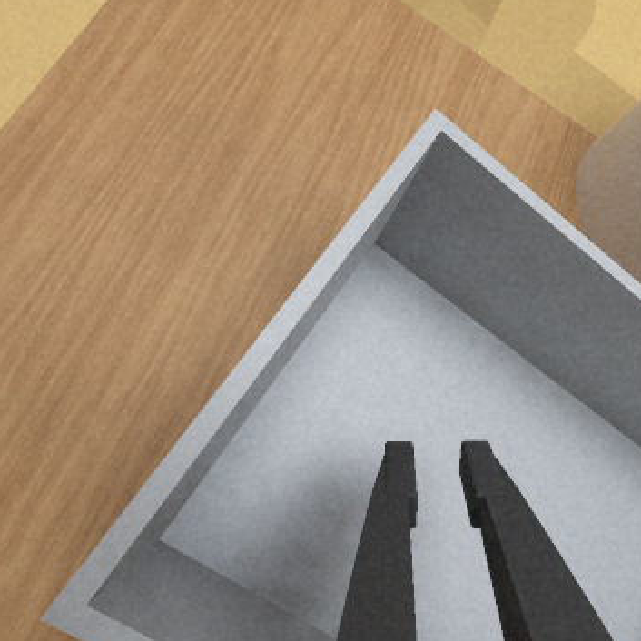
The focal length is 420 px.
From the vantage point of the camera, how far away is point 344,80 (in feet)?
0.542

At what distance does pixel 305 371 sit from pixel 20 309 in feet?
0.241

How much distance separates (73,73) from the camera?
0.481ft

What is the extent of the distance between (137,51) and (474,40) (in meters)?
0.129

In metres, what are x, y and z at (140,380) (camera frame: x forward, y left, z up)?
(0.121, 0.047, -0.018)

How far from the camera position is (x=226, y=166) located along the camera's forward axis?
14.6 centimetres

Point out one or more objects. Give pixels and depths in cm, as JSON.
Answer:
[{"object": "bin", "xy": [600, 453], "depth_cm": 13.2}]

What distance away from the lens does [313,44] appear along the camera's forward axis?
0.168 m

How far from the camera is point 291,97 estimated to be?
0.159m

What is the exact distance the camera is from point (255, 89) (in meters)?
0.157

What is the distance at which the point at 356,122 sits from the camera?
0.161 m

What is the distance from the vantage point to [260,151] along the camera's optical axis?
5.90 inches

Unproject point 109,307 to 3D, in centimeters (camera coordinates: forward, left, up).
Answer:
(12.6, 5.5, 0.2)
